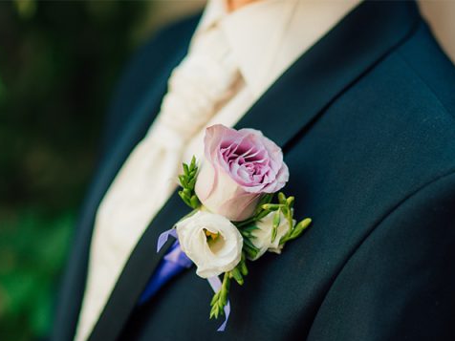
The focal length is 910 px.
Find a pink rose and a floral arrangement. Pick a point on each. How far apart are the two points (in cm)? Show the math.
Pink rose: pixel (238, 171), depth ≈ 53.4 cm
Floral arrangement: pixel (233, 209), depth ≈ 54.2 cm
Difference in the image plane ≈ 2.3 cm
Depth difference = 54.2 - 53.4 = 0.8 cm
Straight-line distance = √(difference in the image plane² + depth difference²) = √(2.3² + 0.8²) = 2.4 cm
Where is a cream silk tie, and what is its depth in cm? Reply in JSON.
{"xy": [156, 167], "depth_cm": 67.3}
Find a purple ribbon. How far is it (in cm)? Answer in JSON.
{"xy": [174, 268], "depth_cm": 61.1}
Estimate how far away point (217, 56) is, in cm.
65.5
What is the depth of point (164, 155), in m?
0.671
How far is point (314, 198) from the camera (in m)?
0.573
